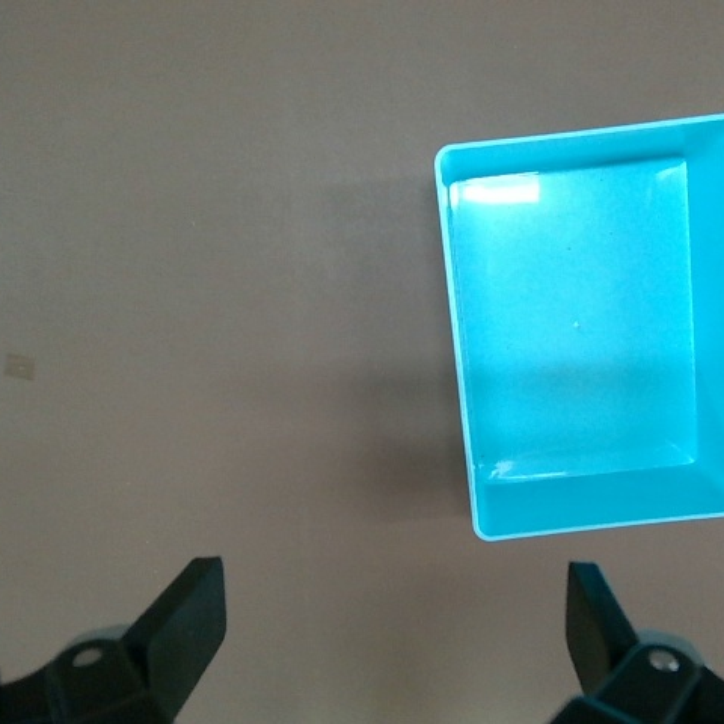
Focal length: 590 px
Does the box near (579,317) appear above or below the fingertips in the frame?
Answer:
above
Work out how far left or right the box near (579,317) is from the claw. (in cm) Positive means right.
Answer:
14.8
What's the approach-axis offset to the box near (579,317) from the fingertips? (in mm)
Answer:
400
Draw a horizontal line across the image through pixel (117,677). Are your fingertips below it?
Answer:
no
